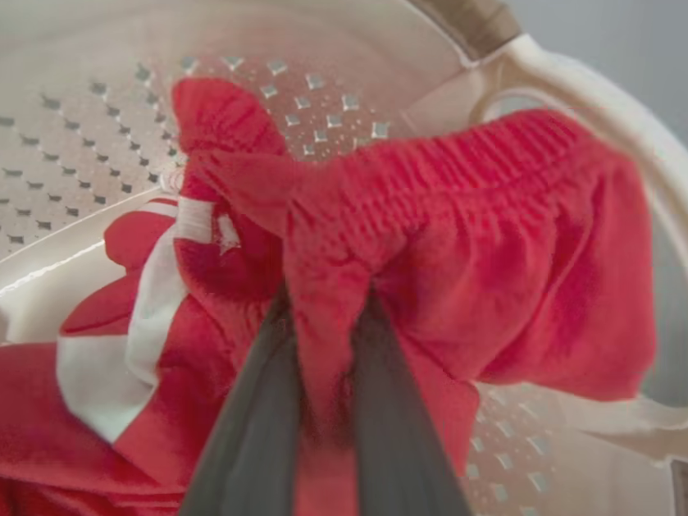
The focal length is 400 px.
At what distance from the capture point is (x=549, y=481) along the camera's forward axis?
158mm

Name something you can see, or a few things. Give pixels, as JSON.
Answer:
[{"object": "red garment", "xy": [469, 221]}]

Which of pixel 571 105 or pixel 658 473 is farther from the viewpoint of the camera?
pixel 658 473

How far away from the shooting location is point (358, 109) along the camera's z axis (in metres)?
0.141

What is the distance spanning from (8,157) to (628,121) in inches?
6.71

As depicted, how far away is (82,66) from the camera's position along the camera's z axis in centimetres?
10.1

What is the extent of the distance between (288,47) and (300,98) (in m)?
0.024

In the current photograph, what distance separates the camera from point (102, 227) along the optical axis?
0.193 m

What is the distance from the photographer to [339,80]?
0.131 metres

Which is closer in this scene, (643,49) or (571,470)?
(571,470)

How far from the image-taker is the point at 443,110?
0.126 meters

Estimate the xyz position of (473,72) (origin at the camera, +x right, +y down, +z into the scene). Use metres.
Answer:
(0.036, -0.051, 0.110)

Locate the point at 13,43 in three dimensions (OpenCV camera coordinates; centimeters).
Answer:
(-7.3, -4.7, 8.4)

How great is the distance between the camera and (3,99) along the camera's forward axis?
0.320 ft

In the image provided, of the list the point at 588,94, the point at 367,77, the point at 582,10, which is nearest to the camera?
the point at 588,94

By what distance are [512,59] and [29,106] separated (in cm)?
12.8

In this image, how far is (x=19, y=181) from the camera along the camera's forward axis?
133 mm

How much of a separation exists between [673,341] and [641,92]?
0.652 feet
